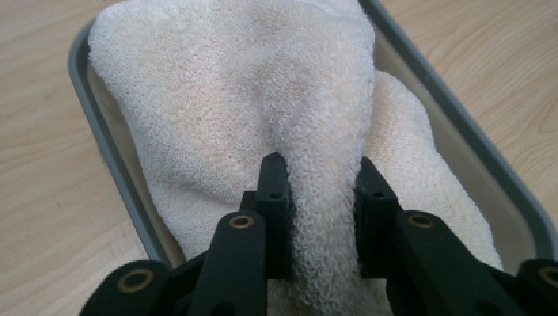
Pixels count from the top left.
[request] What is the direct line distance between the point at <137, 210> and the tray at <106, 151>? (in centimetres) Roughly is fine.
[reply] approximately 4 cm
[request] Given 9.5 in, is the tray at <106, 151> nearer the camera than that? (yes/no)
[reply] yes
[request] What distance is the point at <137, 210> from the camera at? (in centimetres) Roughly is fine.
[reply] approximately 14 cm
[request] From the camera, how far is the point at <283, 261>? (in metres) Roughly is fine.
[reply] approximately 0.08 m
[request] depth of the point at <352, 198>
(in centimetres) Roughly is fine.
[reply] approximately 9 cm
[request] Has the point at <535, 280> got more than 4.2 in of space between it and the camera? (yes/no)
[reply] no
